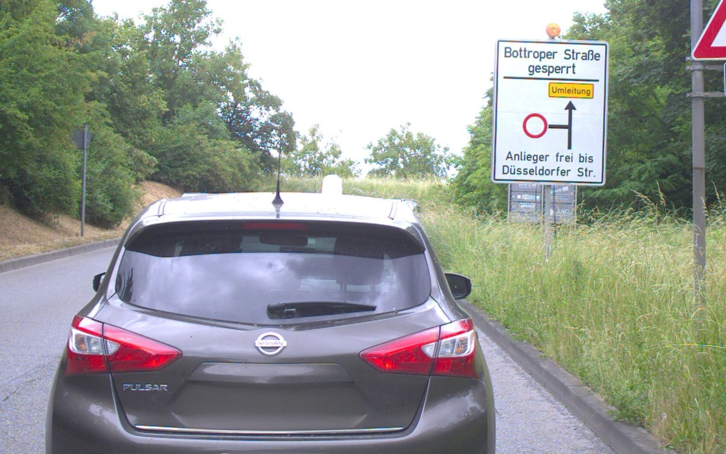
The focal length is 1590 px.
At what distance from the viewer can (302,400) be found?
19.0ft

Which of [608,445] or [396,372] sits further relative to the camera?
[608,445]

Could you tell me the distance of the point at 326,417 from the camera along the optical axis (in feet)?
19.4

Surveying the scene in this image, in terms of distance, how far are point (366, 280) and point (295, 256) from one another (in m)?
0.29

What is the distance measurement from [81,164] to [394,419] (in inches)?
1487

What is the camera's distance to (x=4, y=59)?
33447 millimetres

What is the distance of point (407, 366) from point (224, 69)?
234 feet

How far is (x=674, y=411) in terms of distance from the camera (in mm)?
8815

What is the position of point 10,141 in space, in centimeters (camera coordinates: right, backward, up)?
(-732, -3308, 177)

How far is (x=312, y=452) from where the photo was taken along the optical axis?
18.7ft

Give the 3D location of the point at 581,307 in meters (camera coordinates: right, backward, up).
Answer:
(1.84, -13.37, -0.67)

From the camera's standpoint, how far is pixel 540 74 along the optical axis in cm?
2217

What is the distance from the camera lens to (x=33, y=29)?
35.9m

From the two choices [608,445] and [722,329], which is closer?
[722,329]

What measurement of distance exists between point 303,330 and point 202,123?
68.5m

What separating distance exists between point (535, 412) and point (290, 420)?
5847 mm

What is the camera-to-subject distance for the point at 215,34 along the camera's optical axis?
79435 mm

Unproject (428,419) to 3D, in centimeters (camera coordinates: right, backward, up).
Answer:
(24, -587, -70)

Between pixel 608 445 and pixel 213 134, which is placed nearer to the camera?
pixel 608 445

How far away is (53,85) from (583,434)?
2495 centimetres

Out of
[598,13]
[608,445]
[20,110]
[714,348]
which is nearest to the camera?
[714,348]

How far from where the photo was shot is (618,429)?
32.4 ft

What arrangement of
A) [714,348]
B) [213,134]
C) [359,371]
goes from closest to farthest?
[359,371] → [714,348] → [213,134]
